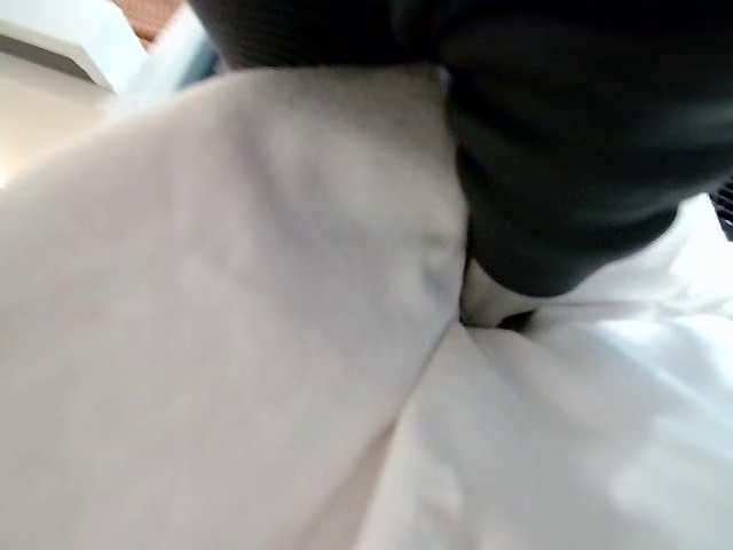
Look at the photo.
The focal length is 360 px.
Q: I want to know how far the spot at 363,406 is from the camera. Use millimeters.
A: Roughly 84 mm.
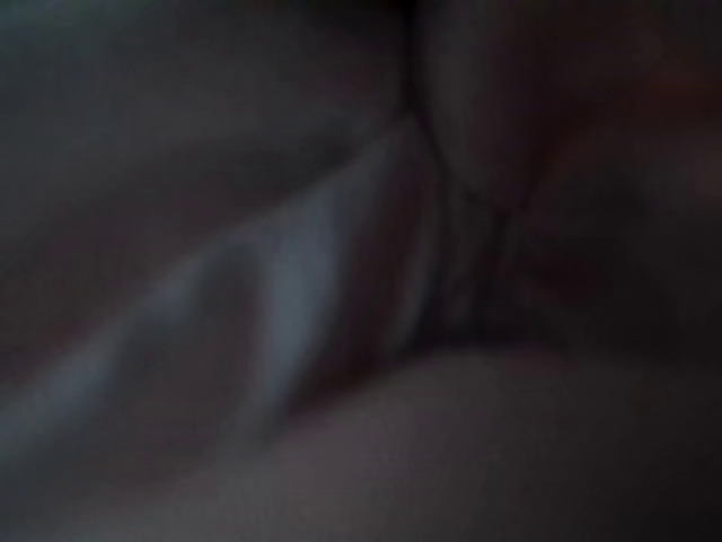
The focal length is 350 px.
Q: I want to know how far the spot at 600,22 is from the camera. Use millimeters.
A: Roughly 103 mm.
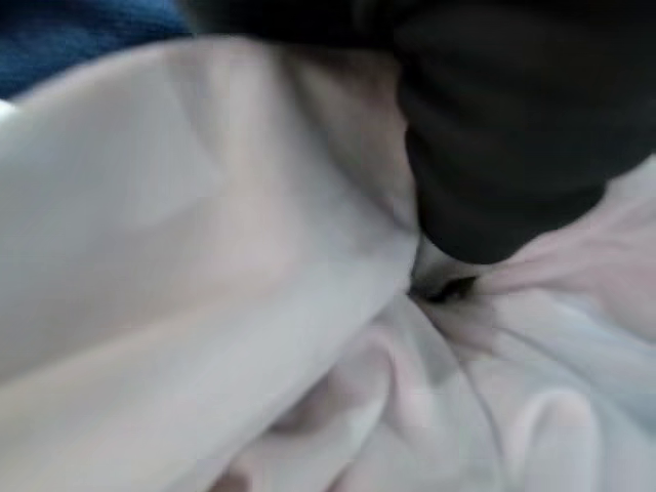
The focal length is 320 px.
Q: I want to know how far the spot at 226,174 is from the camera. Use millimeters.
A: Roughly 80 mm.
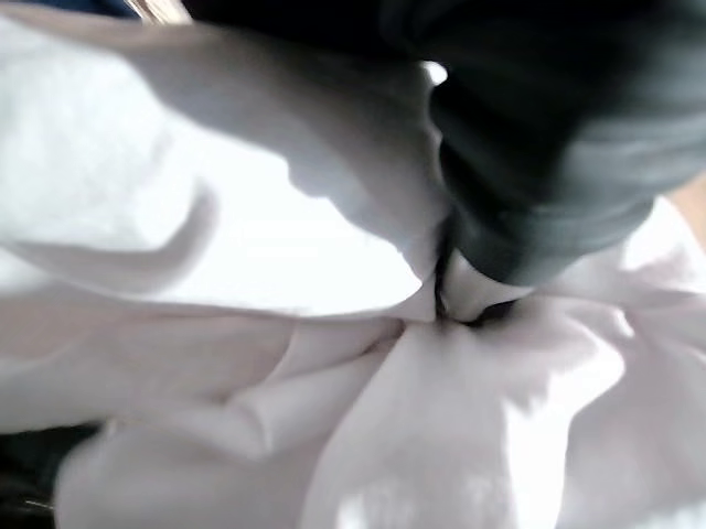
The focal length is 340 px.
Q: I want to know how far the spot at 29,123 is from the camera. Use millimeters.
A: Roughly 69 mm.
